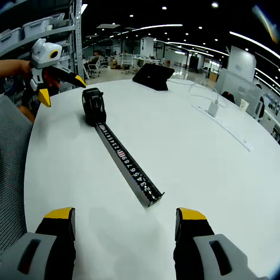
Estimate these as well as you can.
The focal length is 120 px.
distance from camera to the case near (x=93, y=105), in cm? Close to 27.0 cm.
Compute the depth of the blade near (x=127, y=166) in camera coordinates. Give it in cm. The camera is 20.1 cm from the blade near (x=127, y=166).
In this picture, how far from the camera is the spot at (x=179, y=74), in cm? Around 398.5 cm.
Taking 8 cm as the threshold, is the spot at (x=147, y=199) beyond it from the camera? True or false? true
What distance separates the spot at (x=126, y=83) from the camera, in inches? Maybe 24.1 in.
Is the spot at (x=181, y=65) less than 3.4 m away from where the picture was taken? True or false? false
